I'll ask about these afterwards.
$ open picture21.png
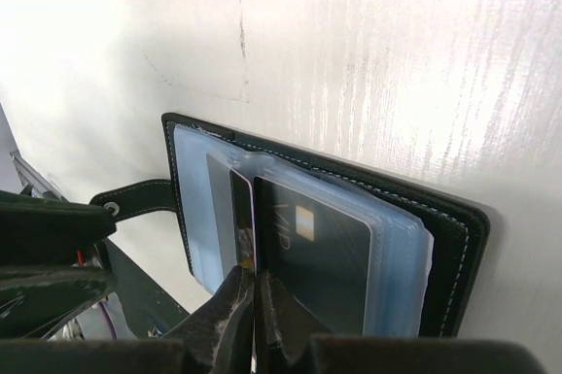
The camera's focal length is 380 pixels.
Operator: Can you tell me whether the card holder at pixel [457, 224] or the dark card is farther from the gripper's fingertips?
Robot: The card holder
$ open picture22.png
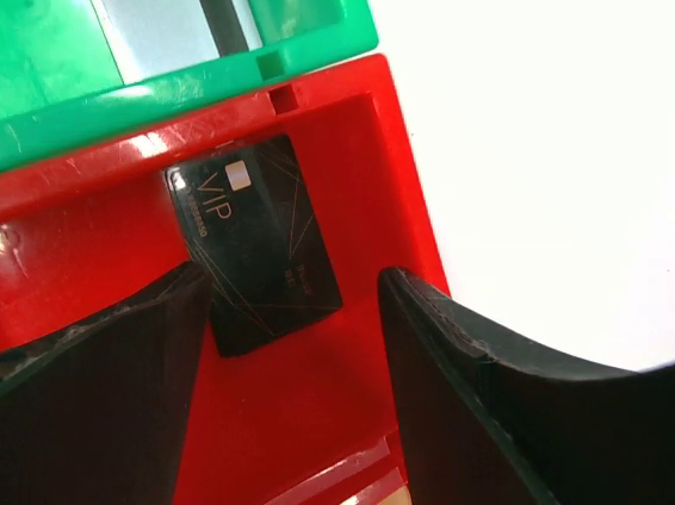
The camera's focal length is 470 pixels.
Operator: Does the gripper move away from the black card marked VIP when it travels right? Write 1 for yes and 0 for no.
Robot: 1
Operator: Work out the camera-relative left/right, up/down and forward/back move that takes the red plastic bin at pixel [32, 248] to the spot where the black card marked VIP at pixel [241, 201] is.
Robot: Right: 7.8 cm, up: 1.8 cm and forward: 2.0 cm
